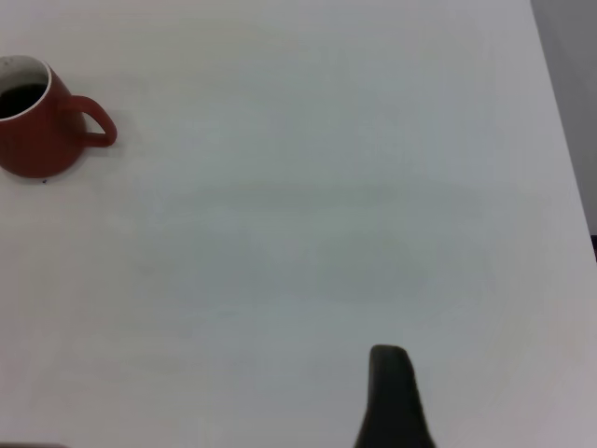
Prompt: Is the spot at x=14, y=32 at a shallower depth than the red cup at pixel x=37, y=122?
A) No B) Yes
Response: A

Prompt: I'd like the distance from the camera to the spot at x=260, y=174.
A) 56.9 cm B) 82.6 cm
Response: A

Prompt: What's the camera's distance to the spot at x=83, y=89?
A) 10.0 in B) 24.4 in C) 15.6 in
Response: B

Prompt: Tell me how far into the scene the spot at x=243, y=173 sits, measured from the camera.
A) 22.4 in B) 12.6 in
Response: A

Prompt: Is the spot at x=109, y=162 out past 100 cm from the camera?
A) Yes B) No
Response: B

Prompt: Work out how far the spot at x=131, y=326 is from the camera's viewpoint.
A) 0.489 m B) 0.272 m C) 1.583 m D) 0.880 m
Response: A

